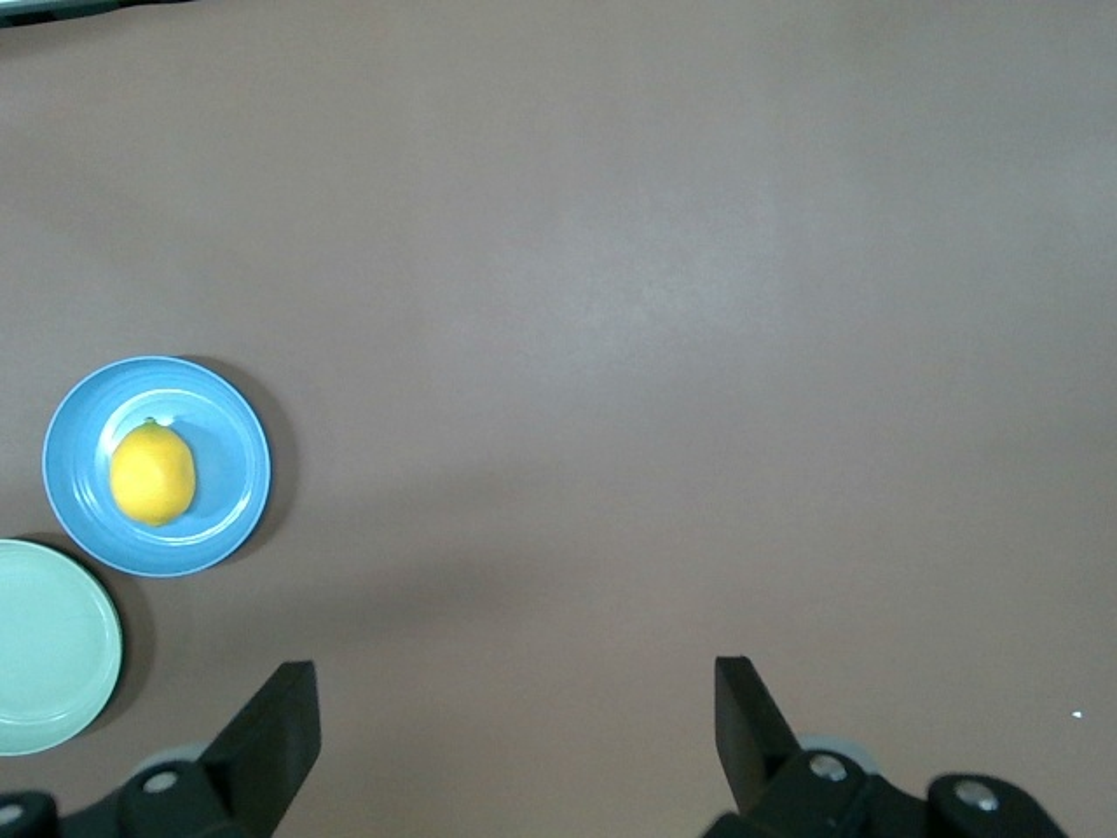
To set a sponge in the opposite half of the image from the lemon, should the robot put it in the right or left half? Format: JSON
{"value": "right"}
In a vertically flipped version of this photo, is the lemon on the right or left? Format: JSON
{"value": "left"}
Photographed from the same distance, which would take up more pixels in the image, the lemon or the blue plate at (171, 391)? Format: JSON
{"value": "the blue plate"}
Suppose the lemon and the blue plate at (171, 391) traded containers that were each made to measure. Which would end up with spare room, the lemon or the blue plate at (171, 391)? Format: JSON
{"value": "the lemon"}
